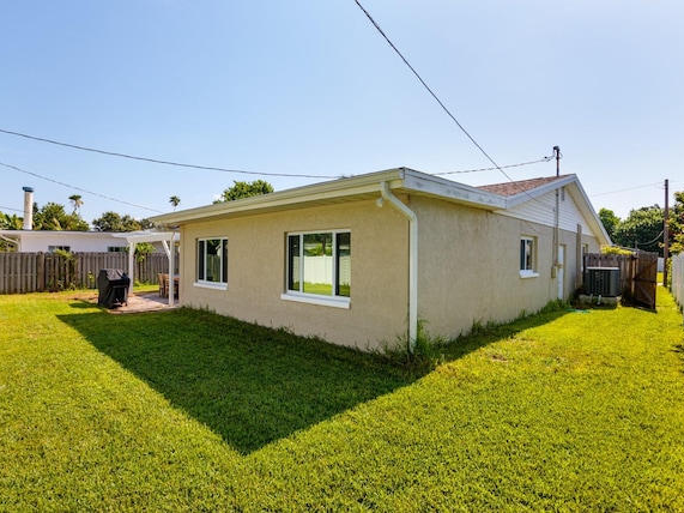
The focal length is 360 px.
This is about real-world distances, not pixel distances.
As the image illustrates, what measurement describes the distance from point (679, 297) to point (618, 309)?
1972 millimetres

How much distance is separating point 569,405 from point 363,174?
3851 mm

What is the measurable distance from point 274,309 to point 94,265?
42.5 feet

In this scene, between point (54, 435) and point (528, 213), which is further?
point (528, 213)

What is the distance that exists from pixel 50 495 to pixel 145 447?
2.36 ft

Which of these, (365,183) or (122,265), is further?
(122,265)

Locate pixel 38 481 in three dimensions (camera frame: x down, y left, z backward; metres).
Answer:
(1.70, 2.29, -2.67)

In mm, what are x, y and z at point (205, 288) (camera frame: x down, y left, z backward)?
(923, 3986, -10374)

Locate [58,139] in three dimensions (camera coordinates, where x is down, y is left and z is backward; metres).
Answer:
(-4.19, 10.18, -12.64)

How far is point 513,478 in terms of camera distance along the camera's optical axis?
2.78 meters

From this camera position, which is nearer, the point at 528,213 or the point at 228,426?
the point at 228,426

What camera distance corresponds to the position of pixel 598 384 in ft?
15.8

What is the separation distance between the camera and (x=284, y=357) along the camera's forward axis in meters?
6.00

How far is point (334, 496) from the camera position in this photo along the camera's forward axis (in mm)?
2558

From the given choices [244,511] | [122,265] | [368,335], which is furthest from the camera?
[122,265]

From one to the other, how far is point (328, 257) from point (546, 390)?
13.3ft

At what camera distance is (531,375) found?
203 inches

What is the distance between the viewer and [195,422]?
365cm

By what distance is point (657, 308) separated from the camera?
11.7 metres

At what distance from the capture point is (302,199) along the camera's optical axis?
20.5 feet

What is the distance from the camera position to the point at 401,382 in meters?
4.85

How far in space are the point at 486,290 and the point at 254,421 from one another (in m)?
6.03

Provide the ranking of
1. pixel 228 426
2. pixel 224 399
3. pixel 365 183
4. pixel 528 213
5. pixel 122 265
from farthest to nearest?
pixel 122 265, pixel 528 213, pixel 365 183, pixel 224 399, pixel 228 426
